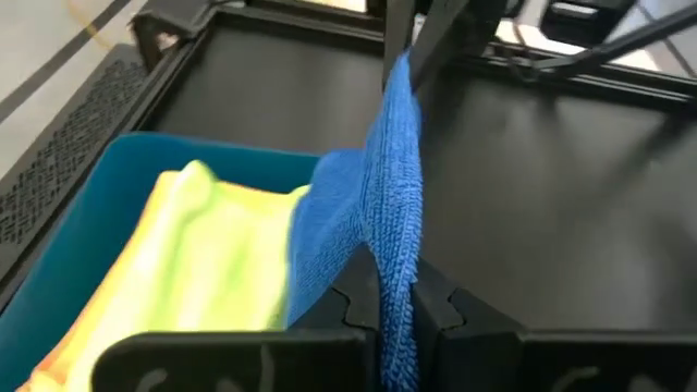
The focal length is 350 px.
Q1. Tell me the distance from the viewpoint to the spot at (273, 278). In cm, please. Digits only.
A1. 21.5

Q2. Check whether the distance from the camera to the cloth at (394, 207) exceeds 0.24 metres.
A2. no

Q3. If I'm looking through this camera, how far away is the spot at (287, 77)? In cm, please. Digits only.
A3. 44.8

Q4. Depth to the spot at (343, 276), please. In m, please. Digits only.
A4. 0.080

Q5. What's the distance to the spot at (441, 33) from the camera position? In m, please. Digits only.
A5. 0.155

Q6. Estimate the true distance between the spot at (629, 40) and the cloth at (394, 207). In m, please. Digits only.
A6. 0.574

